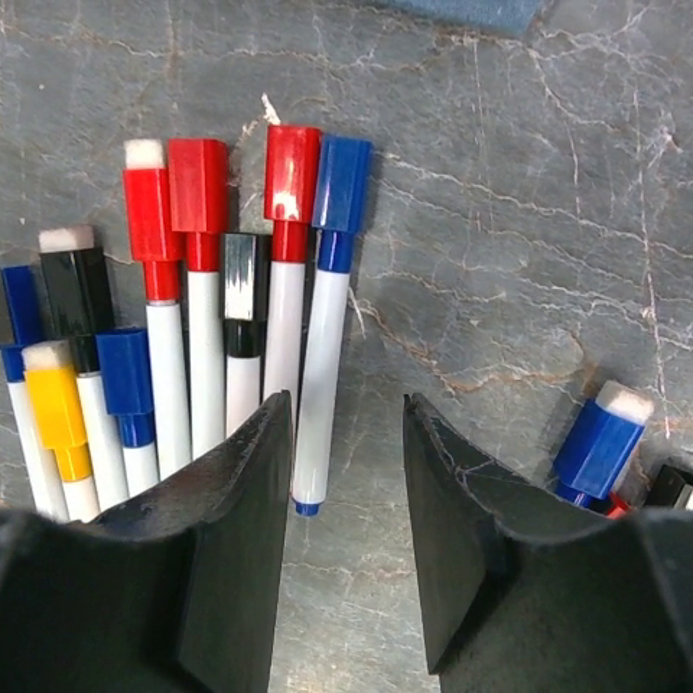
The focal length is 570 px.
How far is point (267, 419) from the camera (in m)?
0.119
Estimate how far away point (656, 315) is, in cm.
15.0
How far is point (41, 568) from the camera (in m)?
0.033
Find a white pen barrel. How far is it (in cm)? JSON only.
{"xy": [162, 316], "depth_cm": 15.4}
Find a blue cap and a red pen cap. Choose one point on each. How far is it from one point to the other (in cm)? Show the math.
Blue cap: pixel (340, 208), depth ≈ 14.0 cm
Red pen cap: pixel (293, 145), depth ≈ 13.8 cm
Offset in the image plane ≈ 1.9 cm
Depth offset = 14.0 - 13.8 = 0.2 cm
Total distance = sqrt(offset in the image plane^2 + depth offset^2) = sqrt(1.9^2 + 0.2^2) = 1.9 cm
